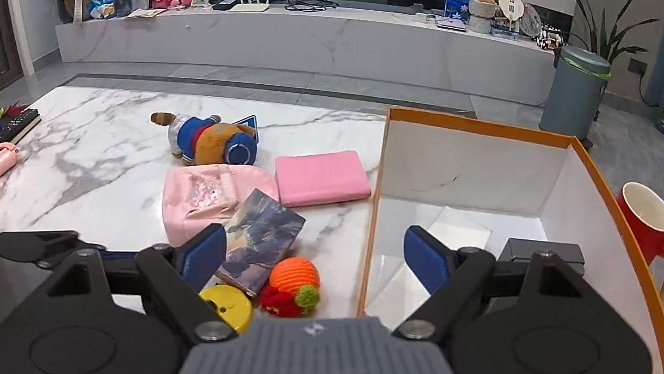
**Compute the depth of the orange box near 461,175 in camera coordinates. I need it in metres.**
Approx. 0.356 metres

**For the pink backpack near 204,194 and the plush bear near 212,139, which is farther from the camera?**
The plush bear

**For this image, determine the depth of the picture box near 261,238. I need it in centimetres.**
Approx. 29.4 centimetres

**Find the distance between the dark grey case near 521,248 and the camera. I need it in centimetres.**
Approx. 23.2 centimetres

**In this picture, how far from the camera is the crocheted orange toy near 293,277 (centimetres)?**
Approx. 26.2 centimetres

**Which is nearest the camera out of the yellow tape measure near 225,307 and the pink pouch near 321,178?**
The yellow tape measure

